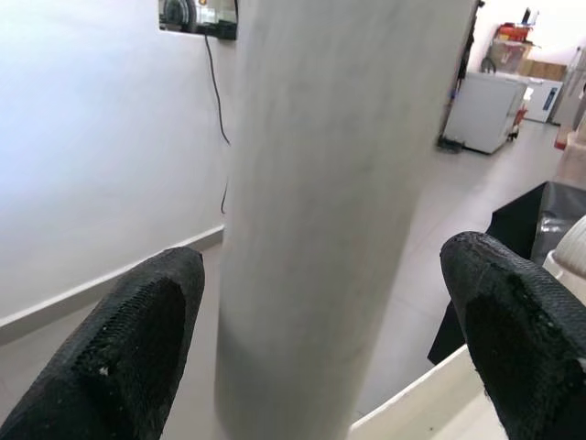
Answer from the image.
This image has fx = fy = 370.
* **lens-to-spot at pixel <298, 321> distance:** 7.5 centimeters
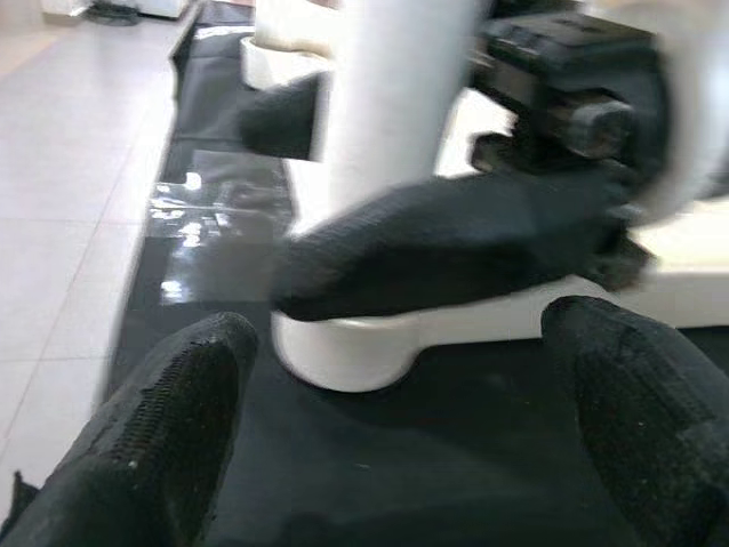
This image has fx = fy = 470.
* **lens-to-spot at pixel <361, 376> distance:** 15.3 centimeters
